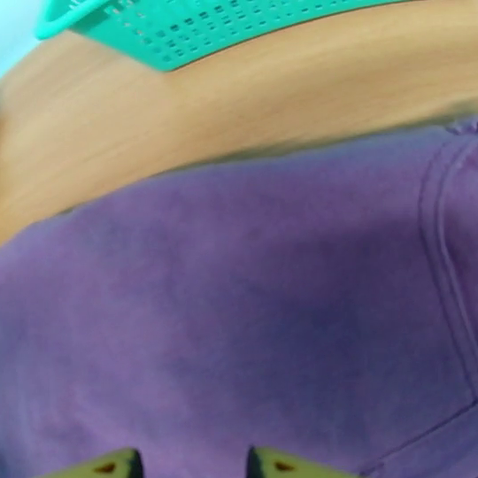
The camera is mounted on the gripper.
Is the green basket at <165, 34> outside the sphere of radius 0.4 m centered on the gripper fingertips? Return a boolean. false
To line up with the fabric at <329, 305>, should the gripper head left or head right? right
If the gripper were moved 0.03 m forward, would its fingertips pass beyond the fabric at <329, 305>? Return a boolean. false
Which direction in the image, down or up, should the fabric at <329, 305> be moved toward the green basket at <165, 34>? up
